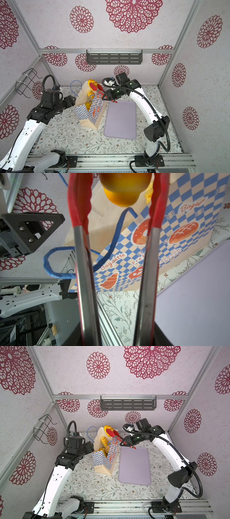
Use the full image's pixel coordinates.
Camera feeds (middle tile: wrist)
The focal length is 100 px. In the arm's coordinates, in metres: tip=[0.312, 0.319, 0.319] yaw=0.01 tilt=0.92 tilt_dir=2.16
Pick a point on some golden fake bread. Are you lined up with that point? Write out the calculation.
Golden fake bread: pixel (124, 188)
Going straight down, the gripper lands at: (168, 293)
Error right in the image ≈ 0.026 m, ignoring height (the point only appears left of the landing spot because of the viewpoint)
Error up in the image ≈ 0.103 m
Image right, in the arm's axes = (cos(yaw), sin(yaw)) = (cos(0.01), sin(0.01)) = (1.000, 0.010)
Image up, in the arm's axes = (-sin(yaw), cos(yaw)) = (-0.010, 1.000)
Move = error right * image right + error up * image up = 0.026 * (1.000, 0.010) + 0.103 * (-0.010, 1.000) = (0.025, 0.103) m
Target = tip + move = (0.312, 0.319) + (0.025, 0.103) = (0.337, 0.422) m
Length of the move = sqrt(0.025^2 + 0.103^2) = 0.106 m
Lined up (within 0.02 m)? 0.106 >= 0.02, so no
